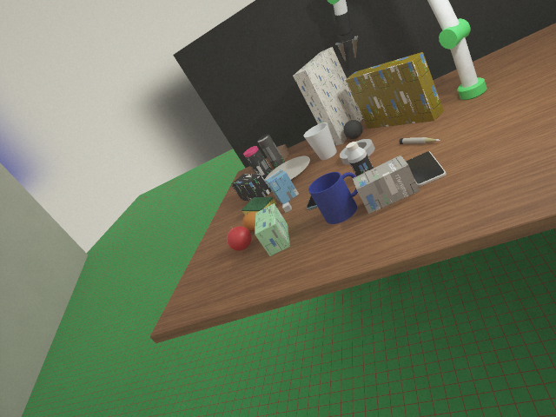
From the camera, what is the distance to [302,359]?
1.889 meters

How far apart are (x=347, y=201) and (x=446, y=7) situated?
2.020ft

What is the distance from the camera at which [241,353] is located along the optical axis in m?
2.155

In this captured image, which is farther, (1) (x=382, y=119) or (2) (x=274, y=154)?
(2) (x=274, y=154)

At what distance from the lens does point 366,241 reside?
2.739 ft

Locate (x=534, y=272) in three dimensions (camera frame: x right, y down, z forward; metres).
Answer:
(1.092, 0.272, 1.622)

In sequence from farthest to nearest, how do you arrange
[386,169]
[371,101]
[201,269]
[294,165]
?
[294,165]
[371,101]
[201,269]
[386,169]

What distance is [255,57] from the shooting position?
5.232 feet

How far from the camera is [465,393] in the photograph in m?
1.374

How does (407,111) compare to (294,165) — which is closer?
(407,111)

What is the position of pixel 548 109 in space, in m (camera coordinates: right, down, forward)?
(0.629, -0.229, 0.886)

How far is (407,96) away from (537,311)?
1.014 m

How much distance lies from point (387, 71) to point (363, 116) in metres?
0.216

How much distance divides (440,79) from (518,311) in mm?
963

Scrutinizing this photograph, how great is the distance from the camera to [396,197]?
2.938ft

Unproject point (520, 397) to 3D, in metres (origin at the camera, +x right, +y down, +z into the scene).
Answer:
(0.811, 0.631, 1.273)

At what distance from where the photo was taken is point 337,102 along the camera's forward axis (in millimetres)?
1370

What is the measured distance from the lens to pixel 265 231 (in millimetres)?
960

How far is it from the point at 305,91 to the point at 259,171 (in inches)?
13.73

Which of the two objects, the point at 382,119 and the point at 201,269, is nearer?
the point at 201,269

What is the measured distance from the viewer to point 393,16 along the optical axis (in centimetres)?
143.8

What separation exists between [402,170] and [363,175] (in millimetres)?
96

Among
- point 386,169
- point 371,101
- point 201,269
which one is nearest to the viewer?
point 386,169
